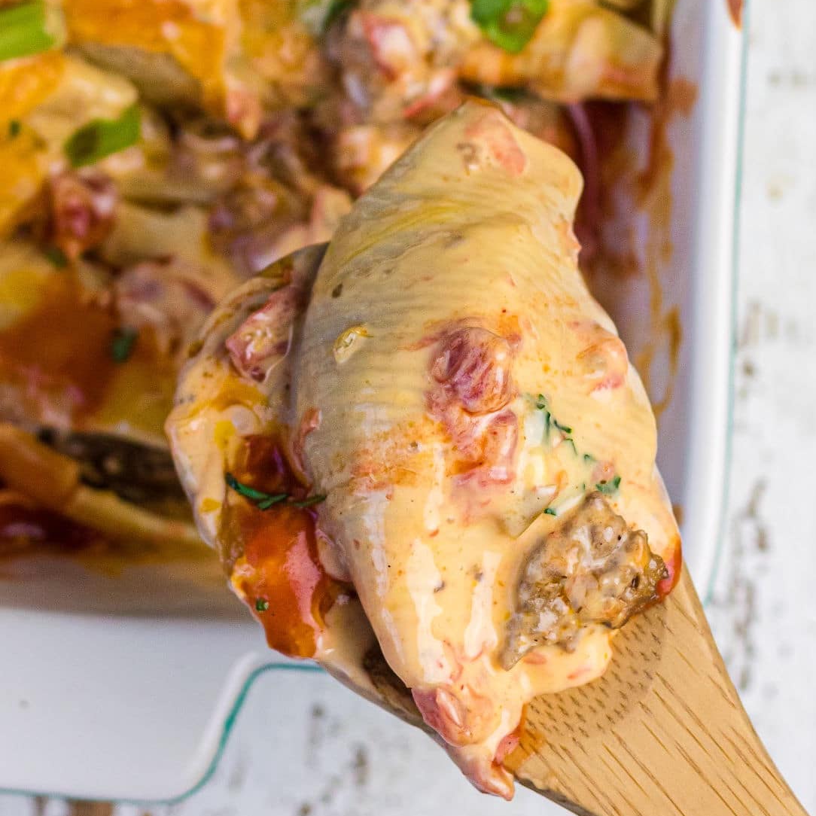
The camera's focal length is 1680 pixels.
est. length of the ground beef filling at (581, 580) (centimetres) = 2.7
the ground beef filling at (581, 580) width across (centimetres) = 1.6
